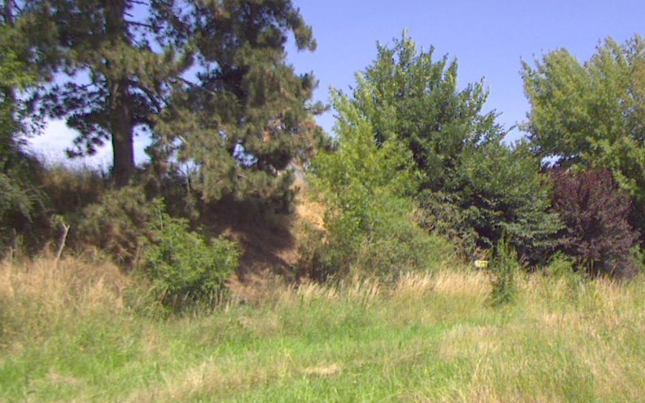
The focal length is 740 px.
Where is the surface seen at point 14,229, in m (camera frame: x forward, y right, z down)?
(13.46, -5.29, 0.51)

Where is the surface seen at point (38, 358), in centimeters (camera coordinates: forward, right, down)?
(942, -348, 189)

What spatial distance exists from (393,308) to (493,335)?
3233 millimetres

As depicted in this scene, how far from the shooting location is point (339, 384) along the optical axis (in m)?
7.62

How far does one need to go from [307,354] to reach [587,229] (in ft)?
62.1

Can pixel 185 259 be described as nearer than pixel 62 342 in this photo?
No

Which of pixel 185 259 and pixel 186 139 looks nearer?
pixel 185 259

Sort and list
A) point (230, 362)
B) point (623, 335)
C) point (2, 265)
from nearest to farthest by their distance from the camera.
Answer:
point (623, 335)
point (230, 362)
point (2, 265)

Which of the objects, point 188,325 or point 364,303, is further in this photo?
point 364,303

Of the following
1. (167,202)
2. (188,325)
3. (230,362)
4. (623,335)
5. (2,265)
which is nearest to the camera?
(623,335)

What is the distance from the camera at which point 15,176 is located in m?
12.5

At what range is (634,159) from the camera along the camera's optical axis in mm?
36222

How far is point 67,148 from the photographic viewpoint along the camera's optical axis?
14334 mm

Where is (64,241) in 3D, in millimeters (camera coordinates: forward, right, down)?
(13750, -4567, 722)

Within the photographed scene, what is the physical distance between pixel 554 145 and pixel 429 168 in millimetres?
16283

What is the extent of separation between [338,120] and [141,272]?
493 inches

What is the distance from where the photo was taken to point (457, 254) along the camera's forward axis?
22405 millimetres

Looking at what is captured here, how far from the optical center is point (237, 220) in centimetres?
1863

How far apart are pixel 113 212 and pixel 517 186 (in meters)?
14.5

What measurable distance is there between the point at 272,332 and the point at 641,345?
598 cm

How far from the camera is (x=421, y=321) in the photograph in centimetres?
1417

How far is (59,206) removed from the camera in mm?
14757

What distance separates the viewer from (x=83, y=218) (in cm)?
1324
